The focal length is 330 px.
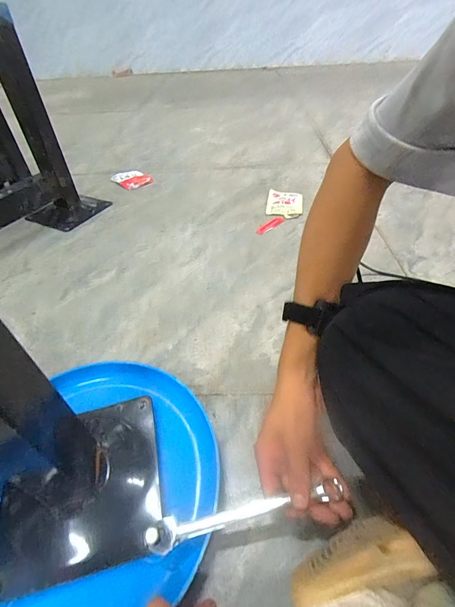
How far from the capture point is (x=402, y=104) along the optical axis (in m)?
0.26

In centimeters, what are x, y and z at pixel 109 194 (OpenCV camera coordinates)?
(-34.0, -31.7, 92.3)

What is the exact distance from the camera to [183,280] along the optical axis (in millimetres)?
622

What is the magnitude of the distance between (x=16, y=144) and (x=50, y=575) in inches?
37.63

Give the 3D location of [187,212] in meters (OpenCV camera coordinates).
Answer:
(-0.101, -0.232, 0.816)

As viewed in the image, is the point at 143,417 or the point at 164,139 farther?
the point at 164,139

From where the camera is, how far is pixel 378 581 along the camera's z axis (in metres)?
0.23

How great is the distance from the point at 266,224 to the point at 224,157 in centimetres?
45.9

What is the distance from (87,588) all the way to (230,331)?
33.2 cm

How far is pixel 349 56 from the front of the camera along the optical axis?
86.25 inches

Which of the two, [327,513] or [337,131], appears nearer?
[327,513]

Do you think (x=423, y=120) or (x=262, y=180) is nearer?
(x=423, y=120)

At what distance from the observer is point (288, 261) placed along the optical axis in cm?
65.2

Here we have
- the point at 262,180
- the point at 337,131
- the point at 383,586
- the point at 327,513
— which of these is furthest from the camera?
the point at 337,131

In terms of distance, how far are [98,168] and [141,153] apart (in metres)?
0.17

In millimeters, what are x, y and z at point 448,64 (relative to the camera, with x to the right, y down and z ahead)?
(155, -168, 221)

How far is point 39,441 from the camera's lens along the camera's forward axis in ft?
1.24

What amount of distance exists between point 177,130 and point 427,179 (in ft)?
4.04

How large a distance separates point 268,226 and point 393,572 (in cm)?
62.5

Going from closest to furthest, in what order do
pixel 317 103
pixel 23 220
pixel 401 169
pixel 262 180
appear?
pixel 401 169 < pixel 23 220 < pixel 262 180 < pixel 317 103

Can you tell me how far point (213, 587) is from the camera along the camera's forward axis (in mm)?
308

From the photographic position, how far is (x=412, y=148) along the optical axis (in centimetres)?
25.6

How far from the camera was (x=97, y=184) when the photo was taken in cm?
96.7
